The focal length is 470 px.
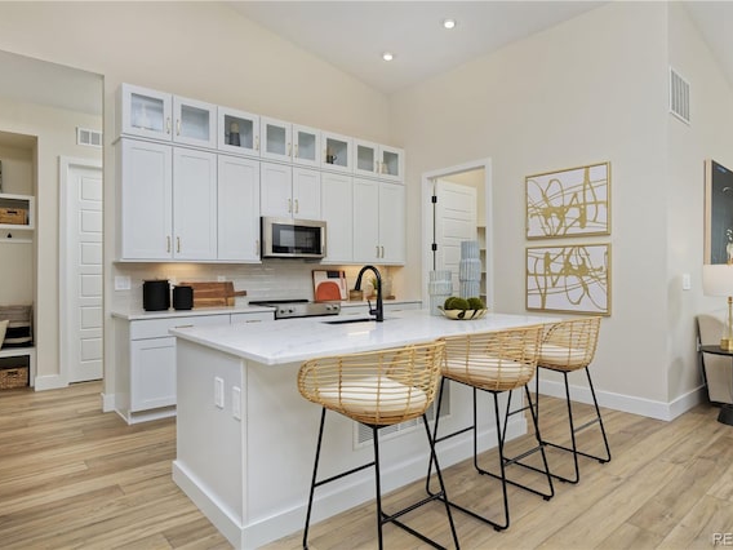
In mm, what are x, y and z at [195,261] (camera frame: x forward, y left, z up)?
(4235, 1528, 121)

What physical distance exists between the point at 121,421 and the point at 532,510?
3.15 meters

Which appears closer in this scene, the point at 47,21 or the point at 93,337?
the point at 47,21

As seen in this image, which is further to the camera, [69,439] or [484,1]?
[484,1]

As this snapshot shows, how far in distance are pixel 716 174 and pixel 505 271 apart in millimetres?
2262

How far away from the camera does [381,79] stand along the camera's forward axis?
5696 millimetres

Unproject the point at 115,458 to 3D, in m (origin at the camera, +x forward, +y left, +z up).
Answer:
(2.99, 1.58, -1.16)

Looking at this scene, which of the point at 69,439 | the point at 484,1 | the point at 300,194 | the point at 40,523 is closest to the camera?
the point at 40,523

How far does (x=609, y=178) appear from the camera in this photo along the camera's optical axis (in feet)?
12.7

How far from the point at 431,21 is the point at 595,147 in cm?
196

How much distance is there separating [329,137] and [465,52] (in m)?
1.68

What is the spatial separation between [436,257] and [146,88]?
3417mm

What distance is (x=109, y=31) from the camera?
4.08m

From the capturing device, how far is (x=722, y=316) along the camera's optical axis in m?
3.92

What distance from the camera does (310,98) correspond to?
5.37 metres

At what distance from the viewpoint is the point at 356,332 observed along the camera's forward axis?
2.35 meters

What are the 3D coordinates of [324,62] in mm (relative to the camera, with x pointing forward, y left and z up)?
(5467, 486, 2481)

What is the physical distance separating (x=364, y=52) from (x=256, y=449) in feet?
14.8

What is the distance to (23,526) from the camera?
2206 millimetres

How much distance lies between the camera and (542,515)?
7.09 feet

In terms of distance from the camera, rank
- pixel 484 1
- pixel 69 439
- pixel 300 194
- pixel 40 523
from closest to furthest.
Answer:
1. pixel 40 523
2. pixel 69 439
3. pixel 484 1
4. pixel 300 194

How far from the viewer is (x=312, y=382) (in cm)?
195

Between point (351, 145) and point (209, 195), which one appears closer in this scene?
point (209, 195)
